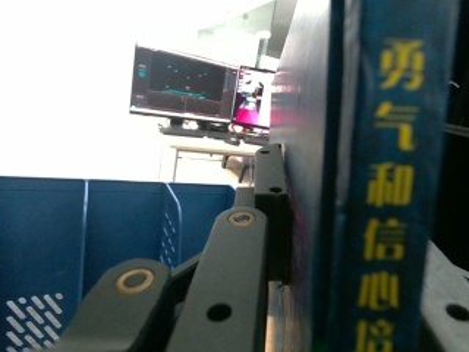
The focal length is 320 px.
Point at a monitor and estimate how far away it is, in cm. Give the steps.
Pixel: (183, 88)
Opposite edges: (176, 119), (188, 55)
Apparent size = √((188 − 176)² + (119 − 55)²) = 65 px
Real size ≈ 34.4 cm
Depth = focal length × real size ÷ apparent size = 320 × 34.4 ÷ 65 = 169.4 cm
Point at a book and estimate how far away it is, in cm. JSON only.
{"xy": [361, 99], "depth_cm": 4.7}
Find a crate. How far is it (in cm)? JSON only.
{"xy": [54, 229], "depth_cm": 33.2}
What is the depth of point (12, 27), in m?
1.266
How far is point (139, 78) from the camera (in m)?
1.558
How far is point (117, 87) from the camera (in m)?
1.540
